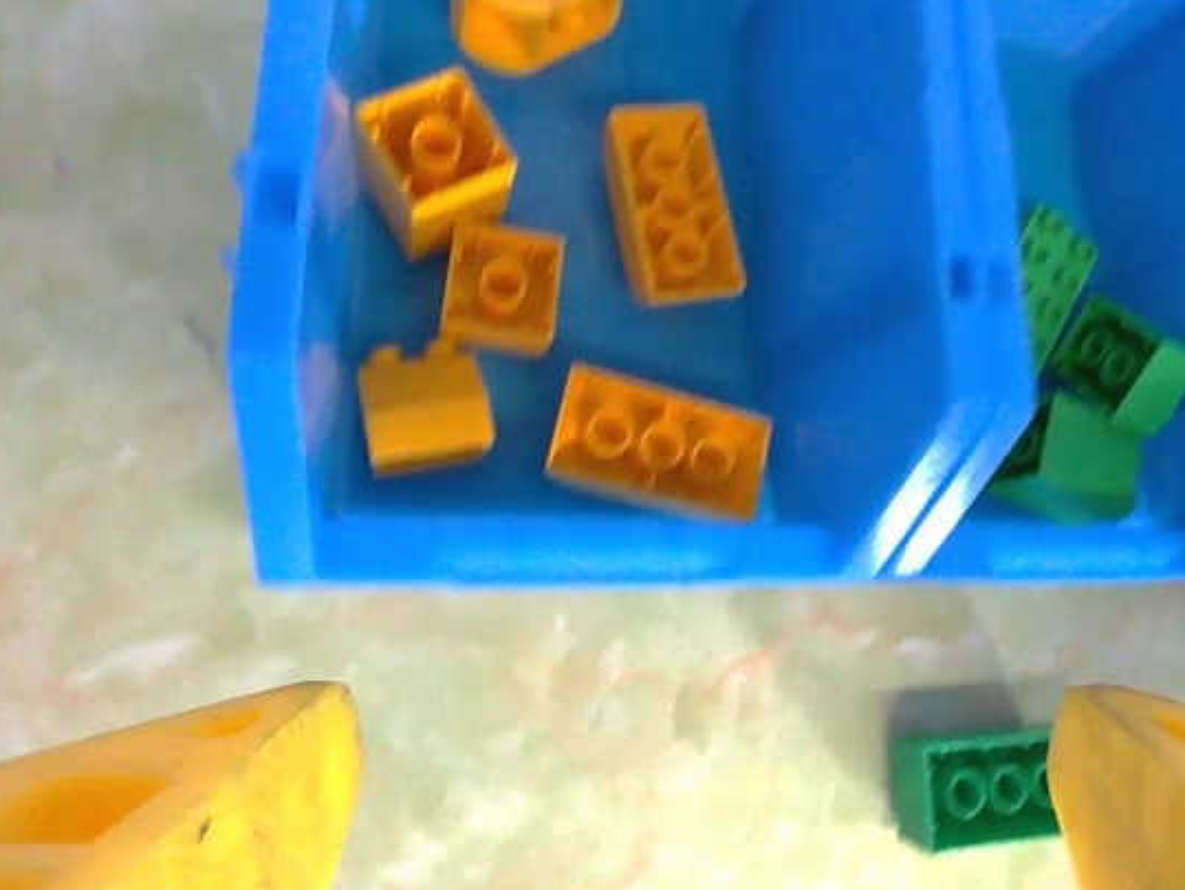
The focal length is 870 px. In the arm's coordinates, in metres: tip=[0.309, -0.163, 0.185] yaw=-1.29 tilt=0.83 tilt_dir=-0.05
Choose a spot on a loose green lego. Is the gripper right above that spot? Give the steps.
Loose green lego: at (974, 787)
Going straight down, the gripper lands at: (508, 647)
Offset right in the image ~ 0.144 m
Offset up in the image ~ -0.042 m
Image right, in the arm's axes = (cos(yaw), sin(yaw)) = (cos(-1.29), sin(-1.29)) = (0.277, -0.961)
Image up, in the arm's axes = (-sin(yaw), cos(yaw)) = (0.961, 0.277)
Move = offset right * image right + offset up * image up = 0.144 * (0.277, -0.961) + (-0.042) * (0.961, 0.277) = (0.000, -0.150) m
New position = tip + move = (0.309, -0.163) + (0.000, -0.150) = (0.309, -0.313) m
Length of the move = sqrt(0.000**2 + (-0.150)**2) = 0.150 m
Lined up (within 0.02 m)? 0.150 >= 0.02, so no
